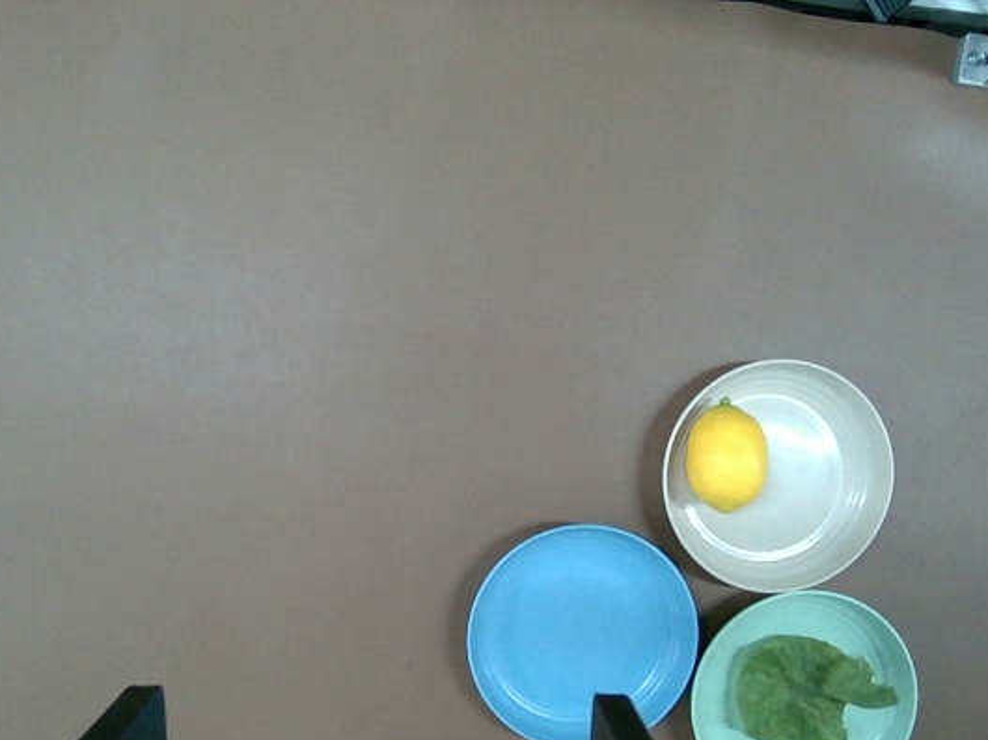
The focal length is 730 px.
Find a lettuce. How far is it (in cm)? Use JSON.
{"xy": [798, 681], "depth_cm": 62.4}
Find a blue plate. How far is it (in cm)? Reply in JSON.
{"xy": [582, 614], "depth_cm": 62.9}
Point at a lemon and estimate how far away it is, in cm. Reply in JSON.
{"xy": [727, 442], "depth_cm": 57.3}
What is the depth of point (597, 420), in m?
0.624
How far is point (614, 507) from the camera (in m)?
0.629
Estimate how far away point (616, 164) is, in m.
0.610
